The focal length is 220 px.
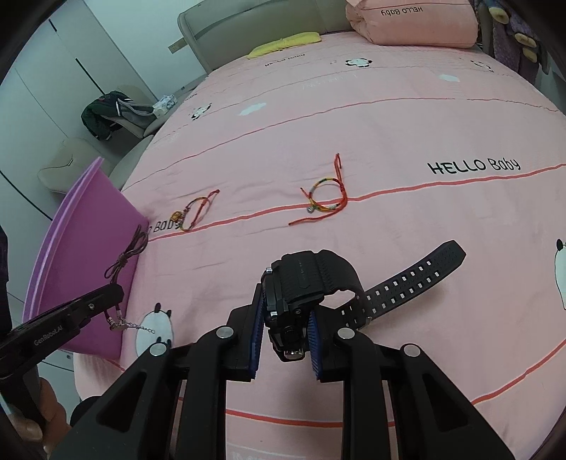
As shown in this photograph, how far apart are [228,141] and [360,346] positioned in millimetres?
490

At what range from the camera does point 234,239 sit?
0.286 metres

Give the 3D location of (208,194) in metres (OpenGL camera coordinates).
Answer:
(-0.134, 0.082, -0.360)

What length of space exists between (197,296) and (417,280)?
0.247 metres

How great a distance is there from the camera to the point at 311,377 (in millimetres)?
169

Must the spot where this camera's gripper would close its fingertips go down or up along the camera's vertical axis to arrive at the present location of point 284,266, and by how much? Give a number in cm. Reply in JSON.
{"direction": "up", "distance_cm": 2.4}

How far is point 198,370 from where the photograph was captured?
55 mm

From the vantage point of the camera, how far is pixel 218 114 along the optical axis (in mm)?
578

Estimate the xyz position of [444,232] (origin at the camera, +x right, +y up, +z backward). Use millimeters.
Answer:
(174, 10, -190)

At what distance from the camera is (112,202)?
0.302m

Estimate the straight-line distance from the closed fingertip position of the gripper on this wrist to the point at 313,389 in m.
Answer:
0.105

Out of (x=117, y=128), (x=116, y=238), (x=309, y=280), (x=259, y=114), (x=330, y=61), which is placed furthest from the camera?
(x=117, y=128)

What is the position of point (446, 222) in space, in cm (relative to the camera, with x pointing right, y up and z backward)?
(18.1, 2.1, -19.4)

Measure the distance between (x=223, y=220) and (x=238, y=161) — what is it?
13.8cm

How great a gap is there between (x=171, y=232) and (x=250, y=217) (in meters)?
0.159

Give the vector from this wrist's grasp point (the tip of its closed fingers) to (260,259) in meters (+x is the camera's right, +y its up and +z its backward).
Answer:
(-0.029, 0.015, -0.126)

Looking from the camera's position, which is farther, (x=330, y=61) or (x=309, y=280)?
(x=330, y=61)

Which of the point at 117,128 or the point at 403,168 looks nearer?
the point at 403,168

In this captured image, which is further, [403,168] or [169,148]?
[169,148]

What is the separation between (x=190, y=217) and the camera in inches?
13.55

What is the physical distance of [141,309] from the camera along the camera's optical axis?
284 millimetres

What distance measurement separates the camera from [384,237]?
21.5 centimetres

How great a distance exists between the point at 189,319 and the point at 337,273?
0.731 ft

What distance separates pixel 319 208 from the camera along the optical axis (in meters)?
0.264

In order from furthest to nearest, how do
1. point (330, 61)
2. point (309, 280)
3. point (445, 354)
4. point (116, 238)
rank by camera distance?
point (330, 61), point (116, 238), point (445, 354), point (309, 280)

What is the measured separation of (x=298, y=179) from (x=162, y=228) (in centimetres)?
26.2

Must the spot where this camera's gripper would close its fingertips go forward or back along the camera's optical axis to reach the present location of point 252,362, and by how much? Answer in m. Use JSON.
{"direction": "back", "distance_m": 0.062}
